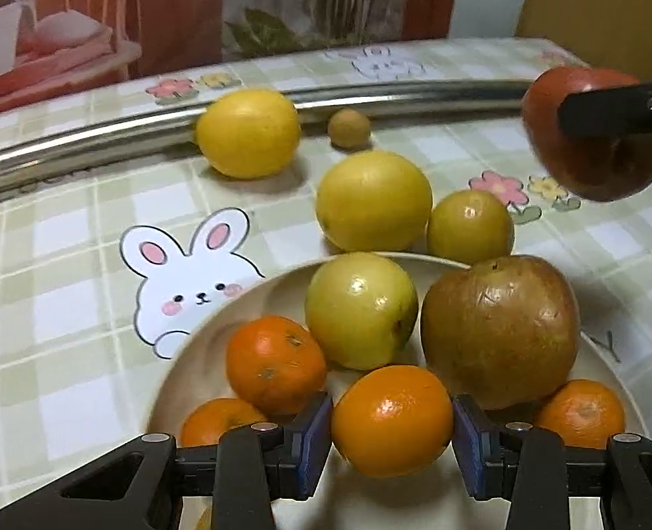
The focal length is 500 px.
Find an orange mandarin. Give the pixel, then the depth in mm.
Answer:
(391,420), 130 mm

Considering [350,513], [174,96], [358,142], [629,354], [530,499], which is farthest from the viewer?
[174,96]

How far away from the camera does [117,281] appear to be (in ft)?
0.775

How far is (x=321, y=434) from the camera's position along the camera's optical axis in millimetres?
126

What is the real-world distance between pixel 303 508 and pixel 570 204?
0.265 meters

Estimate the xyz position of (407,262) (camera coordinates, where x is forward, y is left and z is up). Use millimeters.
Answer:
(221, -36, 1)

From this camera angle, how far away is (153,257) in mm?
250

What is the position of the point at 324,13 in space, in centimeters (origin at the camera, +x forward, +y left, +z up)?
(63.9, 1.1, 35.4)

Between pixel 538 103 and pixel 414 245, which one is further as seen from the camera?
pixel 414 245

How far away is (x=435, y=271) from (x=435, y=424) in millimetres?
100

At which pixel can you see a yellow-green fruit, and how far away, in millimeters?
(362, 309), 180 millimeters

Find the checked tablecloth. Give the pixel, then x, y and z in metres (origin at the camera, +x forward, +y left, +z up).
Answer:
[33,317], at (0.216, 0.147, -0.024)

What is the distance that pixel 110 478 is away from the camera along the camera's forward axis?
0.272 feet

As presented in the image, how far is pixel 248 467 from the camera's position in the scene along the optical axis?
88 millimetres

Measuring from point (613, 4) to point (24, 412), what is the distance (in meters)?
0.740

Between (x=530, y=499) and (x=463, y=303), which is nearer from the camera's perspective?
(x=530, y=499)

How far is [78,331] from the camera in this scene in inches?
8.41

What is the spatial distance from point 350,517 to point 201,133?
0.218 metres

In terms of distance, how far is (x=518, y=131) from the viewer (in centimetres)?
37.7

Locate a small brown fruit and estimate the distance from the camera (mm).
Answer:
[349,129], 320 mm

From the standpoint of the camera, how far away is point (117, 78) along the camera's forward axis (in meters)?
0.566

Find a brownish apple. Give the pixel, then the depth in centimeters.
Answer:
(498,330), 16.1 centimeters

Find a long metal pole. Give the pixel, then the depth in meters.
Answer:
(66, 141), 0.281 meters
